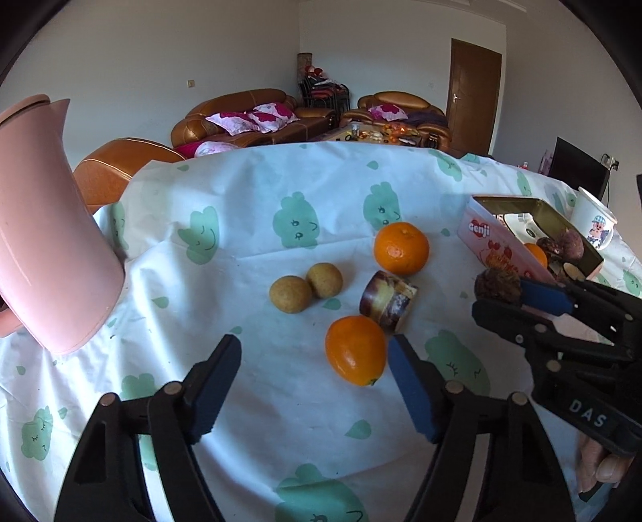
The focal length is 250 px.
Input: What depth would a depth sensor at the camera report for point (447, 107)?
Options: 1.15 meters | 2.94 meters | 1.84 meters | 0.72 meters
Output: 2.94 meters
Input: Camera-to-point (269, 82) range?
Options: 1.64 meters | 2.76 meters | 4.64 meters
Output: 2.76 meters
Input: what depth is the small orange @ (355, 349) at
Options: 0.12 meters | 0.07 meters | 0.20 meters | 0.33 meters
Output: 0.12 meters
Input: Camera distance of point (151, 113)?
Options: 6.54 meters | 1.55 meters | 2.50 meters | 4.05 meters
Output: 1.55 meters
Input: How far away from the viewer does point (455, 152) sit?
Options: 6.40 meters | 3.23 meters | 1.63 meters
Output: 3.23 meters
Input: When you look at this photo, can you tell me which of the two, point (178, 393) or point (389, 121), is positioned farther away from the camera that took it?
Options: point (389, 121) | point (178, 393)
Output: point (389, 121)
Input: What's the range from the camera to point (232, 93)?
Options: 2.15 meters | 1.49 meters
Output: 2.15 meters
